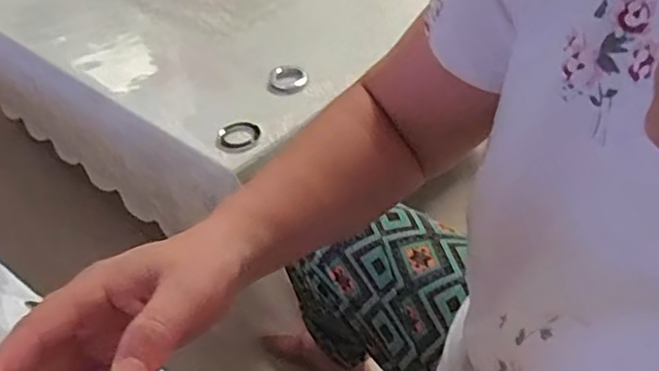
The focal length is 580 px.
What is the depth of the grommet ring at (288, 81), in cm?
93.3
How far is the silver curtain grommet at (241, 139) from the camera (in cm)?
83.9
